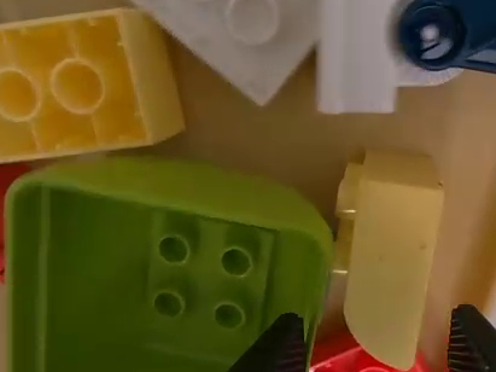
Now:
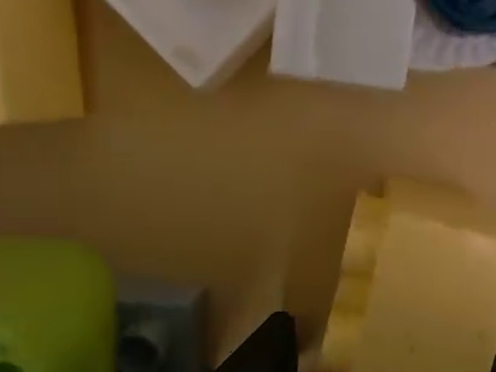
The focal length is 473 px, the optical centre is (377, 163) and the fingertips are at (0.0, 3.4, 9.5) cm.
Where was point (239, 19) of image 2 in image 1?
[286, 59]
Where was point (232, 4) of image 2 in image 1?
[279, 48]
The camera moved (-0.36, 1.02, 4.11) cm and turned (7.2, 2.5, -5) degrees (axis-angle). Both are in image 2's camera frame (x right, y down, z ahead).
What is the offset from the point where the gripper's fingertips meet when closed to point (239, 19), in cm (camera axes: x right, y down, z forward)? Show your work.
Match in image 1: (286, 59)
Lens distortion: small
With the camera's turn undone = (286, 59) rotated by (-7.2, -2.5, 5) degrees = (273, 111)
Disparity in y = 111 - 19 = 92 px
Pixels from centre = 111 - 163 = -52 px
Depth = (focal length * move down - pixels from centre * move ahead) / disparity = (473 * 1.02 - (-52) * 4.11) / 92 = (482.46 - (-213.72)) / 92 = 696.18 / 92 = 7.6 cm
Right of the camera = (x - centre x) * depth / focal length = (239 - 377) * 7.6 / 473 = -2.2 cm
Down from the camera = (y - centre y) * depth / focal length = (19 - 163) * 7.6 / 473 = -2.3 cm
Offset = (right, down, depth) - fingertips = (-2.2, -2.3, 7.6) - (0.0, 3.4, 9.5) = (-2.2, -5.7, -1.9) cm
Would the fingertips close on that exact spot? no
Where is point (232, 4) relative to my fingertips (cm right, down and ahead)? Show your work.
Match in image 1: (279, 48)
Lens distortion: small
With the camera's turn undone = (279, 48) rotated by (-7.2, -2.5, 5) degrees = (268, 100)
Disparity in y = 100 - 4 = 96 px
Pixels from centre = 100 - 163 = -63 px
Depth = (focal length * move down - pixels from centre * move ahead) / disparity = (473 * 1.02 - (-63) * 4.11) / 96 = (482.46 - (-258.93)) / 96 = 741.39 / 96 = 7.7 cm
Right of the camera = (x - centre x) * depth / focal length = (232 - 377) * 7.7 / 473 = -2.4 cm
Down from the camera = (y - centre y) * depth / focal length = (4 - 163) * 7.7 / 473 = -2.6 cm
Offset = (right, down, depth) - fingertips = (-2.4, -2.6, 7.7) - (0.0, 3.4, 9.5) = (-2.4, -6.0, -1.8) cm
Would the fingertips close on that exact spot? no
